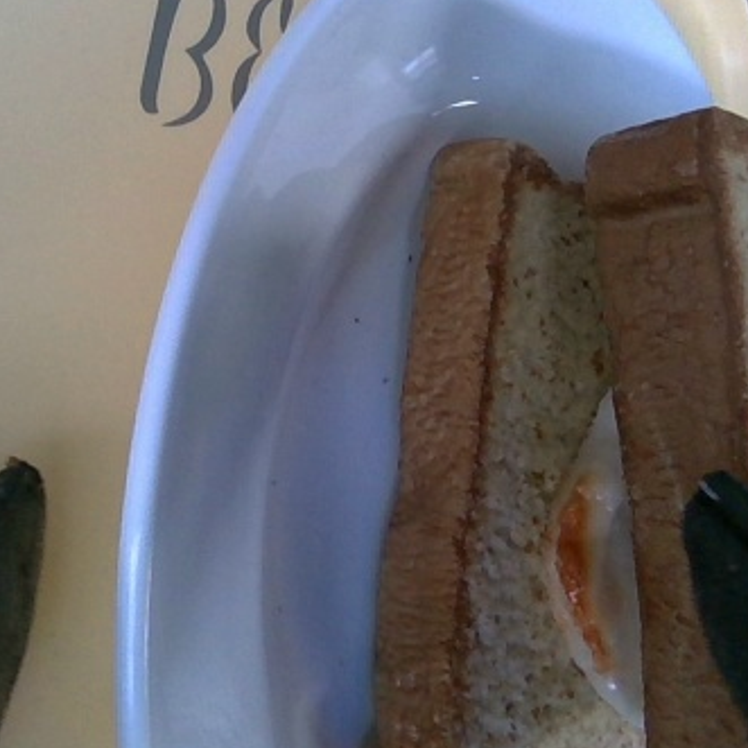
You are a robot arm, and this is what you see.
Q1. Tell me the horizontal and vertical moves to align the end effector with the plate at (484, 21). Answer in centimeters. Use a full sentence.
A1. To point right at the plate at (484, 21), I need to shift 2.5 centimeters right and 3.8 centimeters up.

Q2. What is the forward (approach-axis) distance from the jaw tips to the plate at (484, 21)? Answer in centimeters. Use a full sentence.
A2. The approach depth from the fingertips to the plate at (484, 21) is about 6.6 centimeters.

